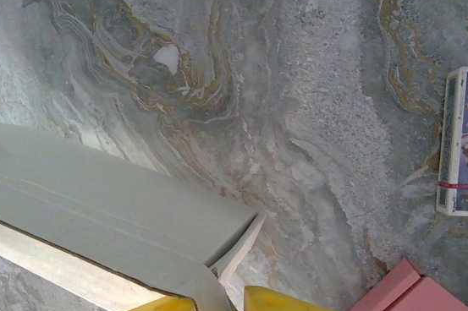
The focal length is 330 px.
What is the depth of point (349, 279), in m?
0.23
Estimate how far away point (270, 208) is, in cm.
24.1
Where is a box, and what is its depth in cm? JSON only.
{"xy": [463, 186], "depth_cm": 19.5}
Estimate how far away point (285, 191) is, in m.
0.24
